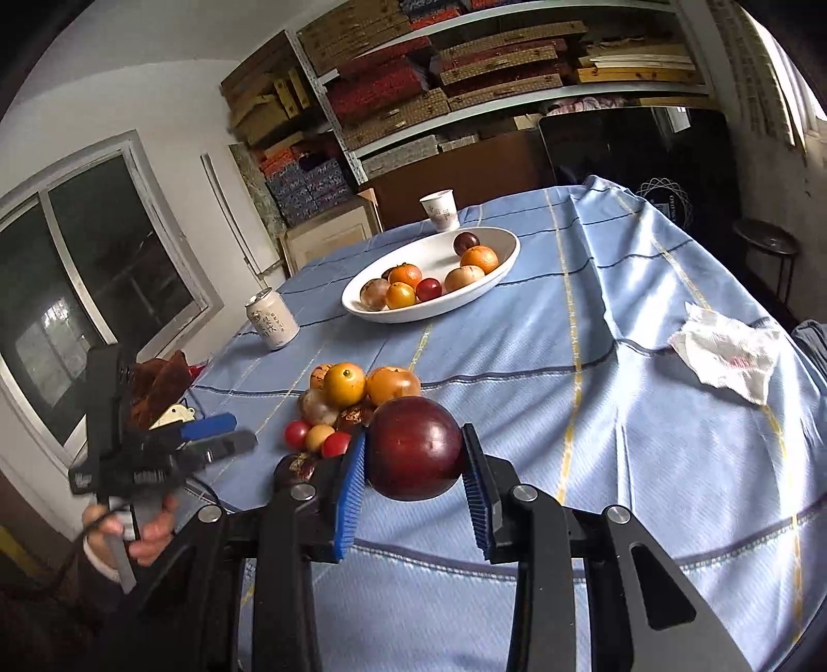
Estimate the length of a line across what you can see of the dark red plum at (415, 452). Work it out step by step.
Real size ≈ 3.9 cm
Edges: (415, 396), (415, 501)
Size in pixels = 501 - 396 = 105 px
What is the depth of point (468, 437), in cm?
10.9
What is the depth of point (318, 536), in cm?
6.2
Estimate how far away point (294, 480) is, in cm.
21.2
